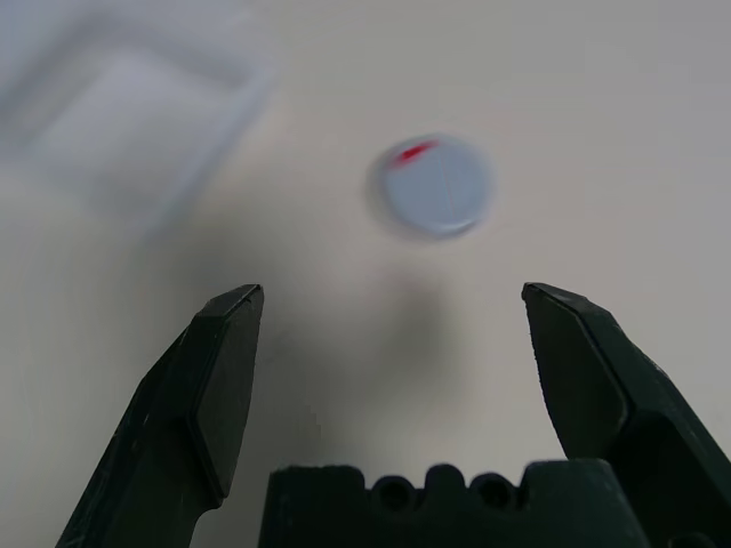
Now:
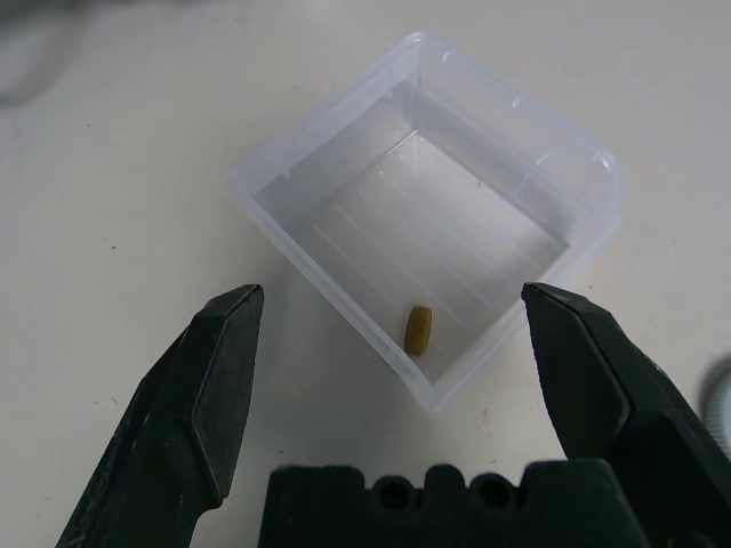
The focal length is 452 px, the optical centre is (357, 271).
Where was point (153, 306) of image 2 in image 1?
out of view
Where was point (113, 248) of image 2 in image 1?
out of view
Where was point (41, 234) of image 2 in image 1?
out of view
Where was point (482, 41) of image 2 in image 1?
out of view
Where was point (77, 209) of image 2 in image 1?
out of view
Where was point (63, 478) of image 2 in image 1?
out of view
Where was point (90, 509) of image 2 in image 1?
on the gripper
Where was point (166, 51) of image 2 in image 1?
out of view
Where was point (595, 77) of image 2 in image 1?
out of view
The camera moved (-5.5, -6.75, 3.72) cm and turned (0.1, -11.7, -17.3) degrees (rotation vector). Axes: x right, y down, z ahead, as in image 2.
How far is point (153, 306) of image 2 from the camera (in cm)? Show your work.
Match in image 1: out of view, so can't triangulate
Estimated depth: about 19.2 cm
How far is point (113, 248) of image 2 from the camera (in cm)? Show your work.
Match in image 1: out of view, so can't triangulate
Estimated depth: about 20.7 cm
